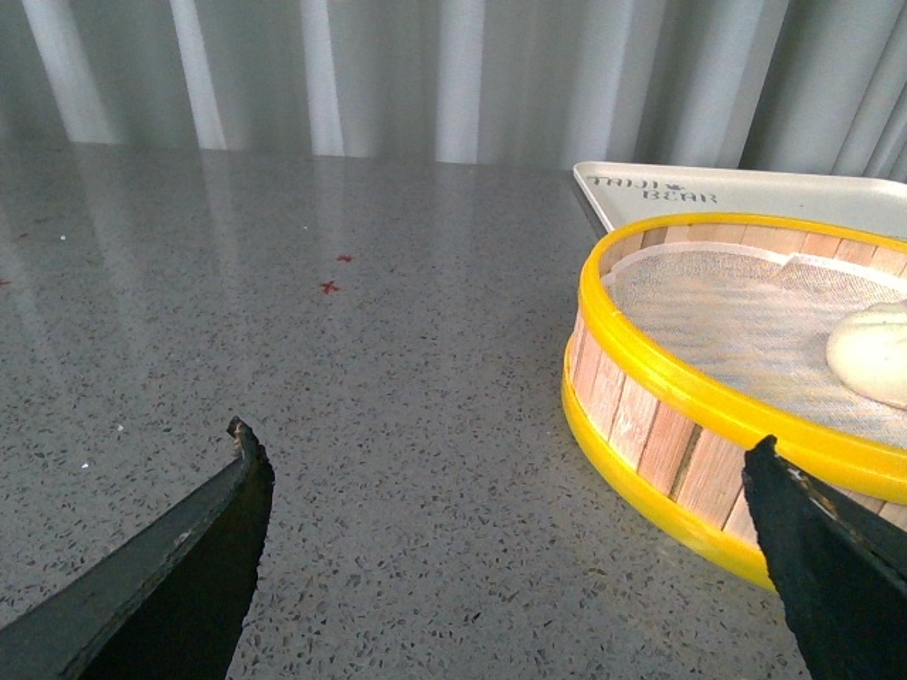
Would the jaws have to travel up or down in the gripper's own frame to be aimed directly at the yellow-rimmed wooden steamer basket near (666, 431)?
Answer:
Down.
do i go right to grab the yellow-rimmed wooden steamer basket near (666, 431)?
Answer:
Yes.
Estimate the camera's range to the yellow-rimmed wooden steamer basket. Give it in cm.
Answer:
20.7 cm.
